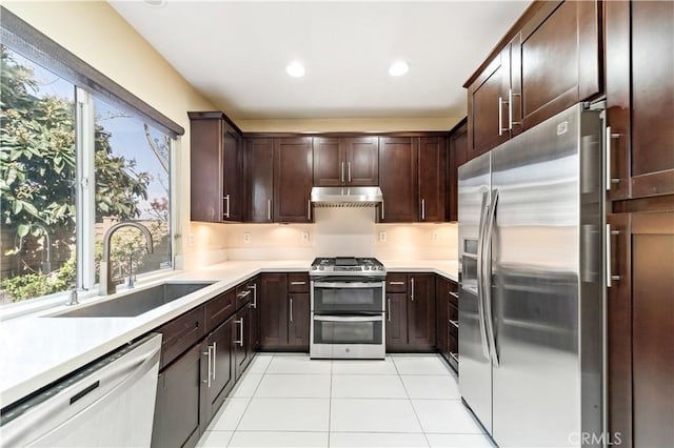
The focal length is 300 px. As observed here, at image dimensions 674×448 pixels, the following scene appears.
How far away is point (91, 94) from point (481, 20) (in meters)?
2.42

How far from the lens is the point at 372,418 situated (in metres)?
2.03

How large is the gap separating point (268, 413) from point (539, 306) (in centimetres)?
182

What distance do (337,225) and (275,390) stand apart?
6.29 feet

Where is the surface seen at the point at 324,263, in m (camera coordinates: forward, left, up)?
(3.24, 0.13, -0.42)

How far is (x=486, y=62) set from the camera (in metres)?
1.94

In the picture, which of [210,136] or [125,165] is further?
[210,136]

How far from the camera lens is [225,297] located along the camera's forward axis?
2129 mm

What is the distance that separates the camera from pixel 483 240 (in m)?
1.66

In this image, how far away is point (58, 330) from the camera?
1.10 metres

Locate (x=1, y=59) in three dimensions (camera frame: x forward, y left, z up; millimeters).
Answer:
(1296, 1438, 706)

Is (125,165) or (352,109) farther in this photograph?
(352,109)

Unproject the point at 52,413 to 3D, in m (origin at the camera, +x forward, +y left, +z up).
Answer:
(0.77, 0.72, -0.48)

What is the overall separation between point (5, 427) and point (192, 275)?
1868mm

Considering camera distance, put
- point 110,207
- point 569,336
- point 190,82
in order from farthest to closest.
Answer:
point 190,82 > point 110,207 > point 569,336

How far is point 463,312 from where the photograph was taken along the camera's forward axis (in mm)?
2064

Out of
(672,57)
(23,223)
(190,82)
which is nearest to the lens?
(672,57)

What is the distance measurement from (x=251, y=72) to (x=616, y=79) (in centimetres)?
241

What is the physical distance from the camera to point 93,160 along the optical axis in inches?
69.3

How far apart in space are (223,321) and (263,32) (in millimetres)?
1998

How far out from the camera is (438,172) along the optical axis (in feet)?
11.1

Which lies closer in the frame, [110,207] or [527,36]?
[527,36]

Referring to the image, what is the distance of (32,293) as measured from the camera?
1435 millimetres
